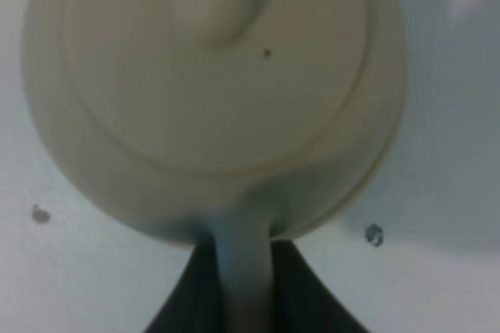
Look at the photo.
* **hand lateral shift for the pale beige round ceramic teapot @ x=214, y=65:** 0.3 cm left
* **distance camera to the teapot lid:** 14.8 cm
* **left/right shift for the teapot lid:** 0.8 cm left
* **fingertip approach offset of the pale beige round ceramic teapot @ x=214, y=65:** 4.4 cm
* **the teapot lid vertical offset from gripper line, gripper frame:** 3.6 cm up
* **required vertical end effector shift to the pale beige round ceramic teapot @ x=214, y=65, wrist frame:** 3.4 cm up
